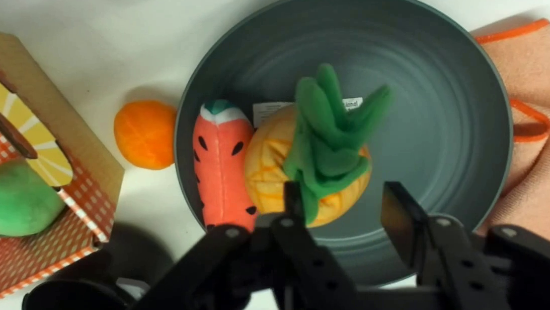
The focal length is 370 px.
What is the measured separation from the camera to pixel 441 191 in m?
0.314

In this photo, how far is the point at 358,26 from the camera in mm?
261

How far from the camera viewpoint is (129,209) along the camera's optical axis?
0.355 m

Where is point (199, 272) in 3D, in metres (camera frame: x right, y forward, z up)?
(-0.020, 0.099, -0.032)

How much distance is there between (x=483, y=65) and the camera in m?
0.246

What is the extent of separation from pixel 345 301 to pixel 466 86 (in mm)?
236

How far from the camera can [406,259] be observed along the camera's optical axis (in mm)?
140

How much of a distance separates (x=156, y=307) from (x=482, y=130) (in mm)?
269

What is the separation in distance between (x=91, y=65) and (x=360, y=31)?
0.698 feet

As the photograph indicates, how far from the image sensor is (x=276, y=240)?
117mm

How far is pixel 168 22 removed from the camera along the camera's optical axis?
0.282 meters

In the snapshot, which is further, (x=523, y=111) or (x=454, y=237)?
(x=523, y=111)

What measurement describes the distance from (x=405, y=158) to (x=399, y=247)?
6.96 inches

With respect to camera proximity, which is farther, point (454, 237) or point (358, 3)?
point (358, 3)

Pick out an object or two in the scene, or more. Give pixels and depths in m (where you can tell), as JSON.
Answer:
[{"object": "plate", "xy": [430, 118], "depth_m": 0.293}, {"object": "watermelon slice", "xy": [224, 164], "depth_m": 0.266}, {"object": "pineapple plush toy", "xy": [317, 159]}]

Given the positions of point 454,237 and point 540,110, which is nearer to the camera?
point 454,237

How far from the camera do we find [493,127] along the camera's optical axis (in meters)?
0.268

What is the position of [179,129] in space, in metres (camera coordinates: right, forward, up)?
(-0.072, 0.278, 0.019)
